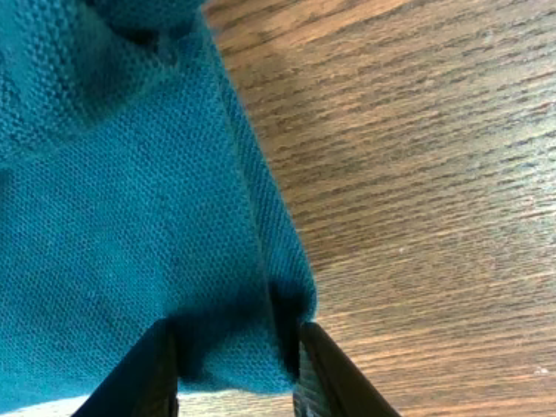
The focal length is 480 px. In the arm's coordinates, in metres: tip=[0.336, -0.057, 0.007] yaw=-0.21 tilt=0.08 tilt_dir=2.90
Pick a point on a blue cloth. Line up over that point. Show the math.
Blue cloth: pixel (30, 206)
Spot straight below the gripper: (243, 340)
Gap right in the picture ≈ -0.046 m
Gap up in the picture ≈ 0.022 m
Picture right, in the arm's axes = (cos(yaw), sin(yaw)) = (cos(-0.21), sin(-0.21)) = (0.978, -0.208)
Picture up, in the arm's axes = (-sin(yaw), cos(yaw)) = (0.208, 0.978)
Move = gap right · picture right + gap up · picture up = -0.046 · (0.978, -0.208) + 0.022 · (0.208, 0.978) = (-0.040, 0.031) m
Target = tip + move = (0.336, -0.057) + (-0.040, 0.031) = (0.296, -0.026) m
Length of the move = √((-0.040)² + 0.031²) = 0.051 m
Already lined up (within 0.02 m)? 0.051 ≥ 0.02, so no
